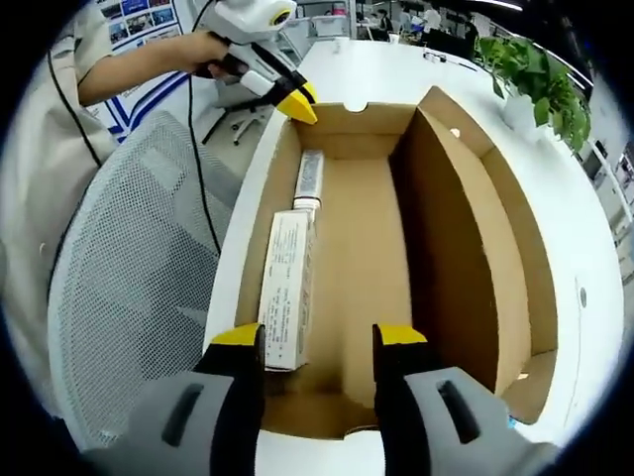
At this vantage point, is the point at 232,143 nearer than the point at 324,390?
No

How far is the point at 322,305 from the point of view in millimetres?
186

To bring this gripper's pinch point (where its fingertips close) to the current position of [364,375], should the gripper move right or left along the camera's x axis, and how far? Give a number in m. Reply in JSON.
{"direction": "right", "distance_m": 0.029}

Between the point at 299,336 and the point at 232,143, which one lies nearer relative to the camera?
the point at 299,336

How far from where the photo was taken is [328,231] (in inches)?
8.78

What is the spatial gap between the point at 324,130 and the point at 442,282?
21.2 centimetres

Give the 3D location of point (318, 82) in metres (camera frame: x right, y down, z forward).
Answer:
(0.000, -0.411, 0.460)

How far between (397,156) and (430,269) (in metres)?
0.162

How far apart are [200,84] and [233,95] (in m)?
0.650

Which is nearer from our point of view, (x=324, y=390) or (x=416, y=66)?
(x=324, y=390)

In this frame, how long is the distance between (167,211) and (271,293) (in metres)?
0.174

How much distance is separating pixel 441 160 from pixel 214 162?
274 mm

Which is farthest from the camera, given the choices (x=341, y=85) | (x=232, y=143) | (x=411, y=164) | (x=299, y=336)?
(x=232, y=143)

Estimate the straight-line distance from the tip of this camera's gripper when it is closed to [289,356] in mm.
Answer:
39

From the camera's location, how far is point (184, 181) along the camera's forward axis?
217 millimetres

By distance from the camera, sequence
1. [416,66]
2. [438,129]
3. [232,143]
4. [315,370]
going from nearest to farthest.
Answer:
[315,370]
[438,129]
[416,66]
[232,143]

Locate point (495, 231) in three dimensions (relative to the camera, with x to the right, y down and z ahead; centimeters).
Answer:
(15.4, -0.2, 13.3)

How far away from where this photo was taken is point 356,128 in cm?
23.0

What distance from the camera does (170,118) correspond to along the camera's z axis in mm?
183

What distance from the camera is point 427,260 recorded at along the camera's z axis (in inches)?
7.19

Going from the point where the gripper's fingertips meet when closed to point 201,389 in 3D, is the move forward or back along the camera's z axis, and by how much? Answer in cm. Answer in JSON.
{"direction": "back", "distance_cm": 8.0}

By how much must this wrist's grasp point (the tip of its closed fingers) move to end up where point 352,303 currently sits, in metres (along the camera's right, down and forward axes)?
(0.020, 0.009, 0.056)

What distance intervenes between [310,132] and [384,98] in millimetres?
277

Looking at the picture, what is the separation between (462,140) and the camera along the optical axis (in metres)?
0.222

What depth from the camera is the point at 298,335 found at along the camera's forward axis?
0.123 meters

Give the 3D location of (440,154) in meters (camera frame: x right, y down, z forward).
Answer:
(0.114, -0.075, 0.161)

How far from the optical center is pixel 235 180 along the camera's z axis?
0.282m
